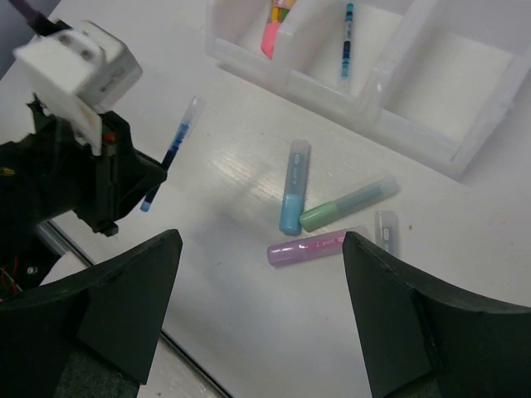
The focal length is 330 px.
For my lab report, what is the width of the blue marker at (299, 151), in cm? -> 2.5 cm
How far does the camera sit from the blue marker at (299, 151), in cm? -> 40.7 cm
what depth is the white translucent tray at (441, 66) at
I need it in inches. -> 15.7 in
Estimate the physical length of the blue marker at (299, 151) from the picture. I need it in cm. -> 11.9 cm
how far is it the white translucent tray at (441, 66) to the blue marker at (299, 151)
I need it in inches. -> 8.0 in
